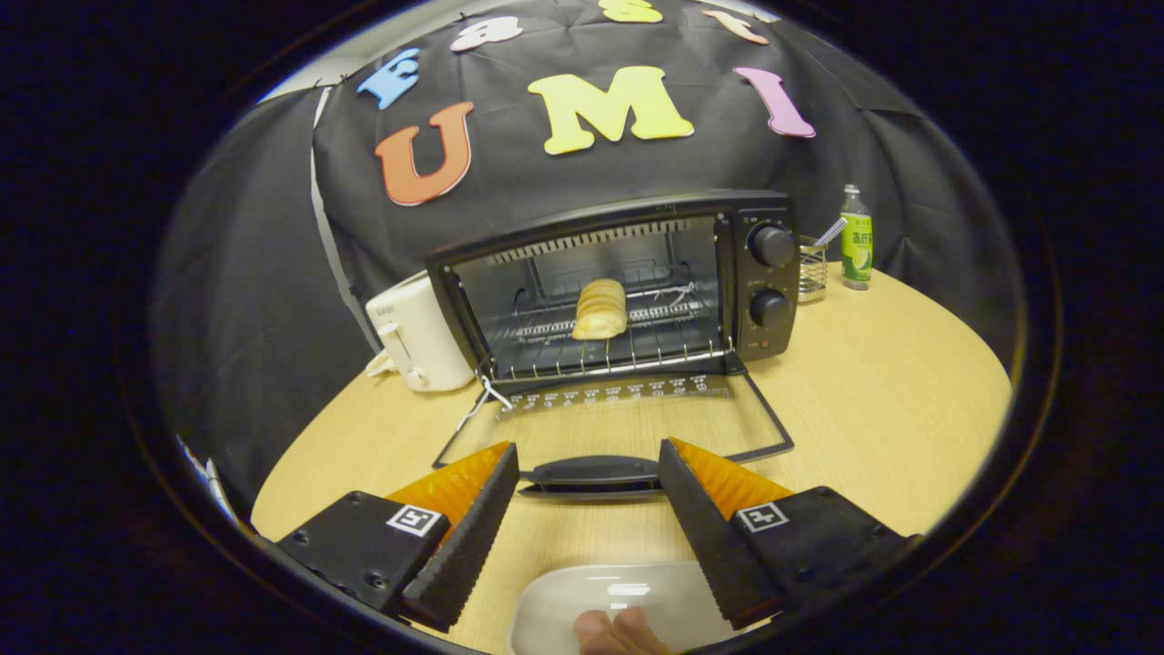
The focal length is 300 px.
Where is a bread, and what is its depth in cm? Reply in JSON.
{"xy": [600, 324], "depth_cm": 25.4}
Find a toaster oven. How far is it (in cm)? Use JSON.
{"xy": [584, 398], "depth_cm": 29.3}
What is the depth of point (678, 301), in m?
0.331
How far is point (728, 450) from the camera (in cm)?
19.3
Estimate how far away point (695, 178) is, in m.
0.526
